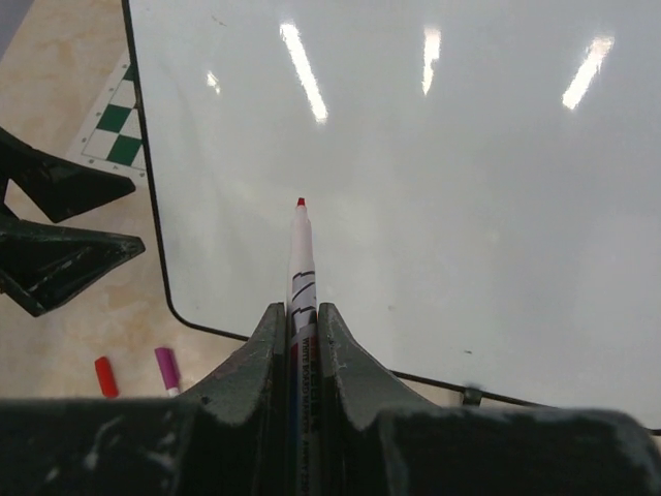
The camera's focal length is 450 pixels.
- What depth does the camera see the point at (440, 106) at in centimetres?
= 27.0
- What's the spatial distance between the point at (440, 106) and the point at (529, 145) in centimetres?
= 5.7
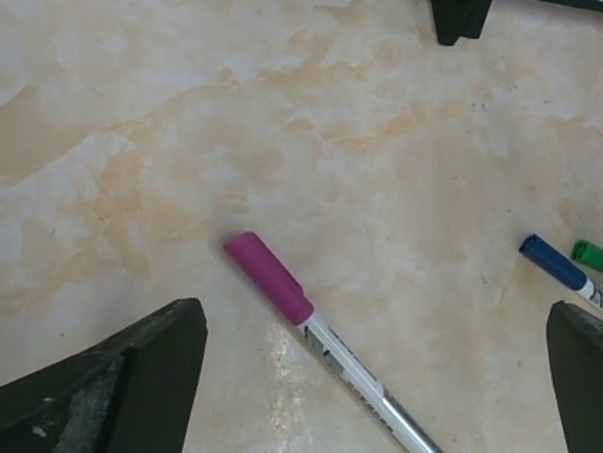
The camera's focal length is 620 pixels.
- What depth does the camera see the point at (352, 222) at in centimetres?
= 26.5
- What's the spatial distance between the point at (132, 163) and the point at (376, 20) in centimetres?
= 13.4
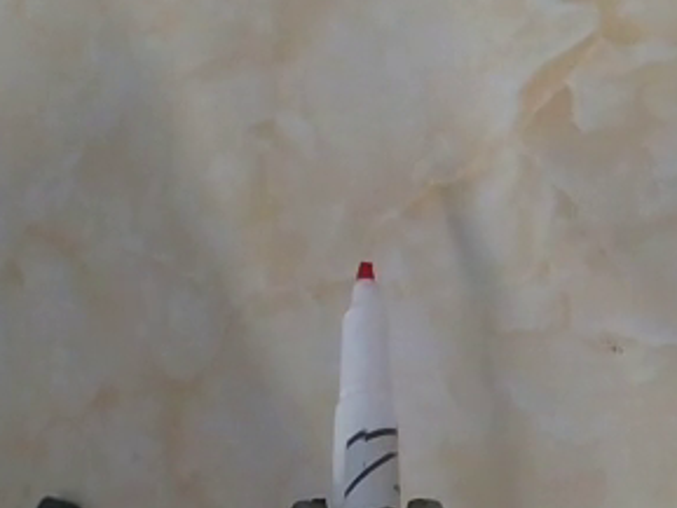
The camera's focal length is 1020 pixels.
- What depth does the camera see the point at (661, 143) at in centimetres?
= 19.5
- What's the spatial distance between the point at (113, 204) and the point at (120, 143) in centimetres?
= 1.8
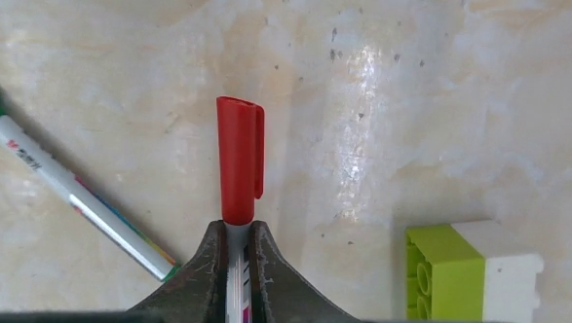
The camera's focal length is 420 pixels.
- What depth does the camera see the point at (210, 181) at in centimetres?
= 17.7
- What's the spatial distance between the point at (227, 55) and the point at (210, 181) in centimetres?
= 5.2
